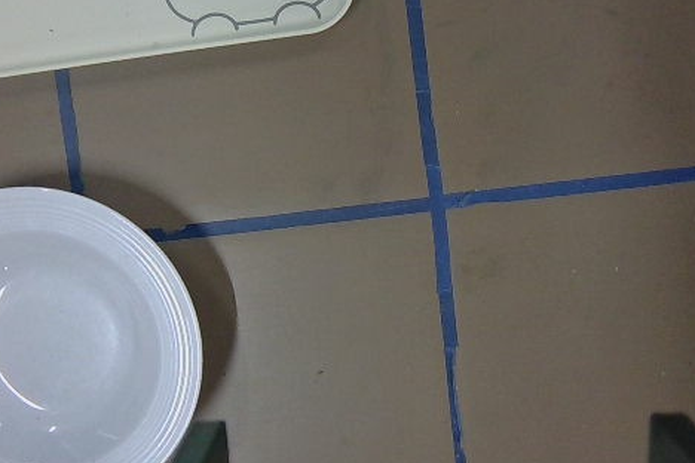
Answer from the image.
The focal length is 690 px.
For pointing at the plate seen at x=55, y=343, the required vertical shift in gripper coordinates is down.
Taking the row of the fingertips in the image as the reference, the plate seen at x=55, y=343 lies above it.
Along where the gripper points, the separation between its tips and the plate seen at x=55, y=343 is 32 cm.
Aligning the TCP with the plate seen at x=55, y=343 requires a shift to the left.
